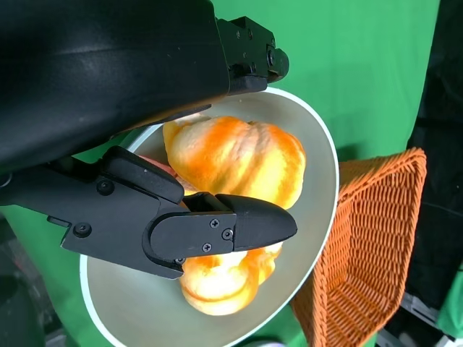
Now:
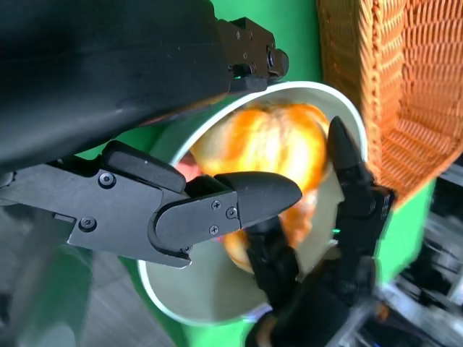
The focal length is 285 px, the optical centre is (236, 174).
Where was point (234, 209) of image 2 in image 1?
moved
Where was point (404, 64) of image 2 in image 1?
[352, 235]
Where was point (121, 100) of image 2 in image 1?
on the gripper
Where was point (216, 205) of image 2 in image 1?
moved
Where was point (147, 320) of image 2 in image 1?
out of view
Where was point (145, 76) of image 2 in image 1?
on the gripper
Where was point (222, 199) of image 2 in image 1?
moved
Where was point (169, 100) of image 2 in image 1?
on the gripper
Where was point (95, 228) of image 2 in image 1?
on the gripper
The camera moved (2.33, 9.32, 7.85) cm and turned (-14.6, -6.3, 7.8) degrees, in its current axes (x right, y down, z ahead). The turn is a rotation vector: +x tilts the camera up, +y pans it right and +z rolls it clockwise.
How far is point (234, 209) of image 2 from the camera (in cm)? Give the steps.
In image 1: it moved, so can't triangulate
Estimated depth: about 12.8 cm
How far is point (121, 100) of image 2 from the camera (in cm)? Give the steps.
In image 1: it moves with the camera, so can't triangulate
Estimated depth: about 7.3 cm
